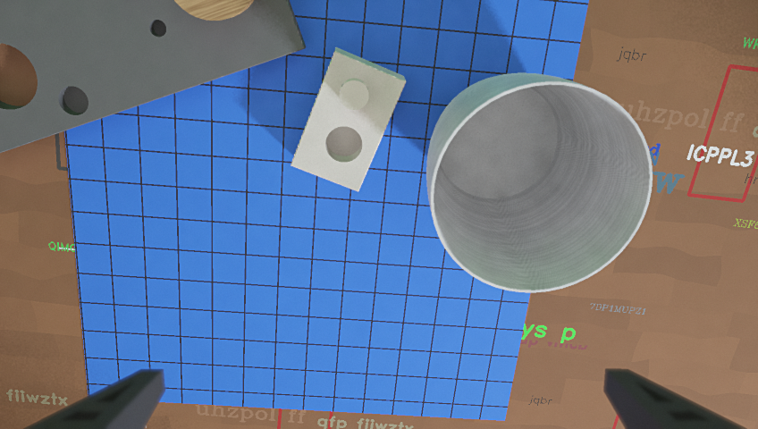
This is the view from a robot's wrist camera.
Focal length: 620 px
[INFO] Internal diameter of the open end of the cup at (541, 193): 0.095 metres
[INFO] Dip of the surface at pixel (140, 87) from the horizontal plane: 0°
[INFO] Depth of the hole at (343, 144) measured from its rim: 0.013 metres
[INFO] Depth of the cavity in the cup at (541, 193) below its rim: 0.093 metres
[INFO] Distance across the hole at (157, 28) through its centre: 0.009 metres
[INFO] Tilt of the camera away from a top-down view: 21°
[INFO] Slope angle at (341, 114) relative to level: 0°
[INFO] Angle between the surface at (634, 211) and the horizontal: 89°
